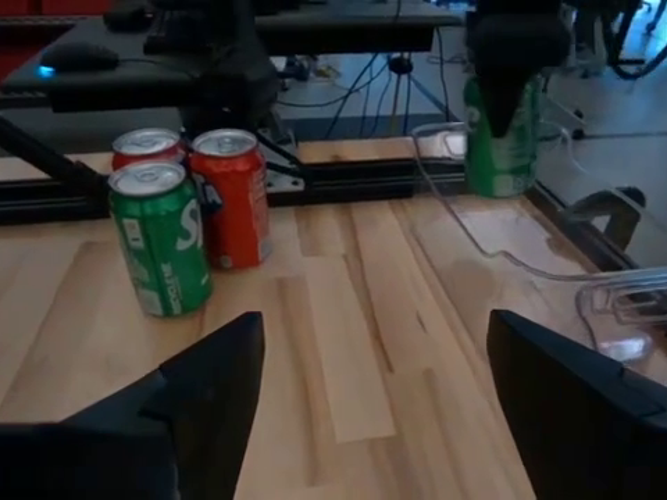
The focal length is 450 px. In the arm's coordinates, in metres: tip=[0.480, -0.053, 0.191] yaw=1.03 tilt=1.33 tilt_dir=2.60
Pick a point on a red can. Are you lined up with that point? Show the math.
Red can: pixel (228, 165)
Where the gripper would land, going straight down: below the image
Offset right in the image: about -0.090 m
Offset up in the image: about 0.269 m
Image right, in the arm's axes = (cos(yaw), sin(yaw)) = (cos(1.03), sin(1.03)) = (0.515, 0.857)
Image up, in the arm's axes = (-sin(yaw), cos(yaw)) = (-0.857, 0.515)
Move = offset right * image right + offset up * image up = -0.090 * (0.515, 0.857) + 0.269 * (-0.857, 0.515) = (-0.277, 0.061) m
Goal = tip + move = (0.480, -0.053) + (-0.277, 0.061) = (0.203, 0.008) m
Length of the move = sqrt((-0.277)^2 + 0.061^2) = 0.284 m
Lined up (within 0.02 m)? 0.284 >= 0.02, so no
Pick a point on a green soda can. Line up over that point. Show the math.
Green soda can: pixel (500, 159)
Where the gripper would land, going straight down: below the image
Offset right in the image: about 0.149 m
Offset up in the image: about 0.305 m
Image right, in the arm's axes = (cos(yaw), sin(yaw)) = (cos(1.03), sin(1.03)) = (0.515, 0.857)
Image up, in the arm's axes = (-sin(yaw), cos(yaw)) = (-0.857, 0.515)
Move = offset right * image right + offset up * image up = 0.149 * (0.515, 0.857) + 0.305 * (-0.857, 0.515) = (-0.185, 0.285) m
Goal = tip + move = (0.480, -0.053) + (-0.185, 0.285) = (0.295, 0.232) m
Length of the move = sqrt((-0.185)^2 + 0.285^2) = 0.340 m
Lined up already (within 0.02 m)? 0.340 >= 0.02, so no
